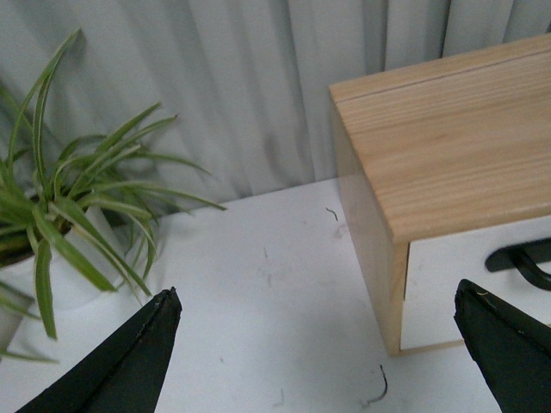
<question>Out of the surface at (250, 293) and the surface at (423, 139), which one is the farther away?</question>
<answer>The surface at (250, 293)</answer>
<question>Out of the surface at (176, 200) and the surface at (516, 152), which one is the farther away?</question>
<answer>The surface at (176, 200)</answer>
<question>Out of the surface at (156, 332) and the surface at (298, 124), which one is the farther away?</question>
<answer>The surface at (298, 124)</answer>
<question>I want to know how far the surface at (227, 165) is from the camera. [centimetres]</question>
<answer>57.9 cm</answer>
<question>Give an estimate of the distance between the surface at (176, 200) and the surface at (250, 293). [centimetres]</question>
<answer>23.3 cm</answer>
